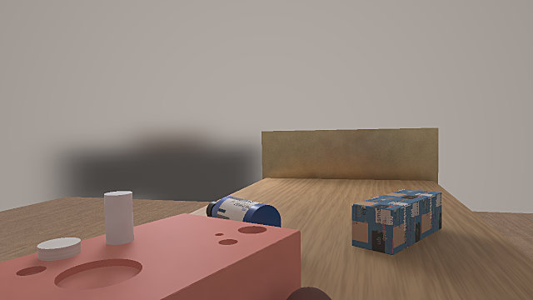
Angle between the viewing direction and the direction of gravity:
87°
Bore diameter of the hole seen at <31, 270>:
0.6 inches
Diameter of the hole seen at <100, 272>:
2.0 inches
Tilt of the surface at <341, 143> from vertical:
0°
